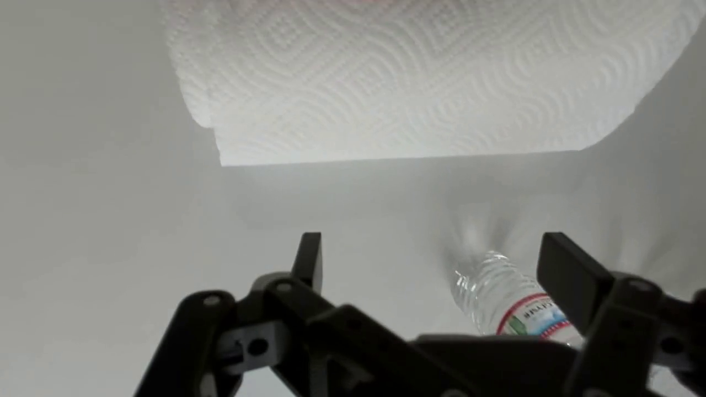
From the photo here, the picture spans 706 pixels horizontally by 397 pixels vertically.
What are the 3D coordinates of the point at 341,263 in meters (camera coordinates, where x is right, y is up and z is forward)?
(-0.012, -0.058, 0.370)

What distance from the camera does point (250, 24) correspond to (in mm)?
204

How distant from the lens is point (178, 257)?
0.347m

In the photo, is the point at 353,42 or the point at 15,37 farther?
the point at 15,37

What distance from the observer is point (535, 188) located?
38.0 cm

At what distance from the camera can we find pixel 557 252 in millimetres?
145

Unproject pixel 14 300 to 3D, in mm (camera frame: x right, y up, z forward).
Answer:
(-284, -84, 338)

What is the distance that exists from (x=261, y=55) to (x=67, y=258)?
0.257 metres

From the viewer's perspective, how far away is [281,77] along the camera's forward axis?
223 millimetres

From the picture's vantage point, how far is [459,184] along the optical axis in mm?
367

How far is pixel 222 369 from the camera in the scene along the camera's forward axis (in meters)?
0.105

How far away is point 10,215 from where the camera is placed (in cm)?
32.1

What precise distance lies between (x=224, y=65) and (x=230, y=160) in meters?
0.069

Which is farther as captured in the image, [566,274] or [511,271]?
[511,271]

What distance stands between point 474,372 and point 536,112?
22.7 centimetres

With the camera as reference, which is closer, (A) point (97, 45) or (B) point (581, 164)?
(A) point (97, 45)

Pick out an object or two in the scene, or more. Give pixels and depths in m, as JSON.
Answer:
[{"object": "roll", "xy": [408, 82], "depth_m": 0.239}]

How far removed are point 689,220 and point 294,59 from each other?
1.429 ft
